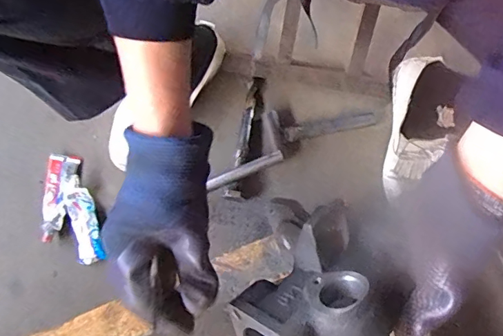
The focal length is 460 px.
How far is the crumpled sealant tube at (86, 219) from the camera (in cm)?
64.6
